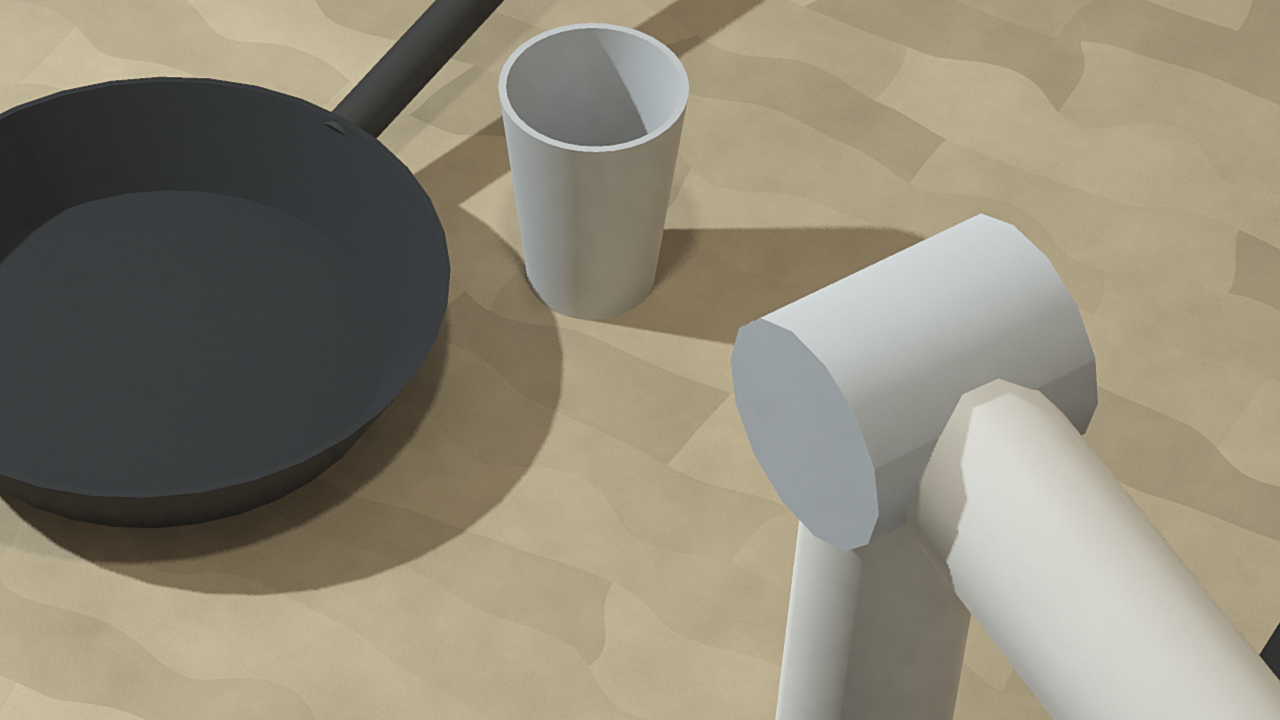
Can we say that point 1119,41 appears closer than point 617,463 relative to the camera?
No

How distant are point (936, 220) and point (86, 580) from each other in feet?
1.319

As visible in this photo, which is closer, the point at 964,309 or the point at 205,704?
the point at 964,309

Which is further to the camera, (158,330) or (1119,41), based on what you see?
(1119,41)

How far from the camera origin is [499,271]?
1719 millimetres

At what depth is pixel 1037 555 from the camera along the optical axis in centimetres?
112.6

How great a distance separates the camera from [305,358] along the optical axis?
167.6 cm

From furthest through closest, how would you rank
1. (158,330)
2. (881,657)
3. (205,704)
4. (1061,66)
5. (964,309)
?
1. (1061,66)
2. (158,330)
3. (205,704)
4. (881,657)
5. (964,309)

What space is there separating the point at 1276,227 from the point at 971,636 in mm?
271

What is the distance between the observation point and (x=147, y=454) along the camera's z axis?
1.637 meters

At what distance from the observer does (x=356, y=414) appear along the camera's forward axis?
1.655 meters

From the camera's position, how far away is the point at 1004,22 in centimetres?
183.4

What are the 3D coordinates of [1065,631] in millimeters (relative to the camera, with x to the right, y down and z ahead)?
(117, 75, 1120)

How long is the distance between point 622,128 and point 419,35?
0.348 feet

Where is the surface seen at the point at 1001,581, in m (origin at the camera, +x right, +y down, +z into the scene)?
(0.100, 0.061, 1.132)

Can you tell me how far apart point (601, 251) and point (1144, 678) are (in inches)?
23.30

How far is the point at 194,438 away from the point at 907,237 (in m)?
0.319

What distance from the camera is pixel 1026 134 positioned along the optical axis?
178.4 cm

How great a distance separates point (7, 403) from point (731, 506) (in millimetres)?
297

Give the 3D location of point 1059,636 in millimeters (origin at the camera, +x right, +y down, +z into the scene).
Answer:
(115, 76, 1121)

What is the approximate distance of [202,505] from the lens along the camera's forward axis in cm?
158.9

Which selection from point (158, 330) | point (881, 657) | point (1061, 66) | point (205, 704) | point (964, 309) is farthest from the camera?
point (1061, 66)

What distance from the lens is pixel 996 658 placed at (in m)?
1.578
